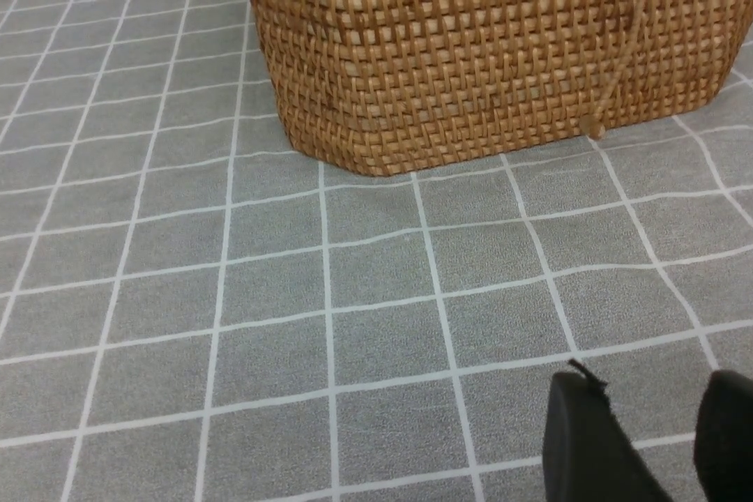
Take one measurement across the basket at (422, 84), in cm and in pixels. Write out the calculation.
True span ≈ 23.5 cm
Opposite edges: (274, 87), (719, 87)
Apparent span = 719 − 274 = 445 px
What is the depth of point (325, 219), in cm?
30.8
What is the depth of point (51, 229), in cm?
32.1
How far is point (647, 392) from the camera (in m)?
0.230
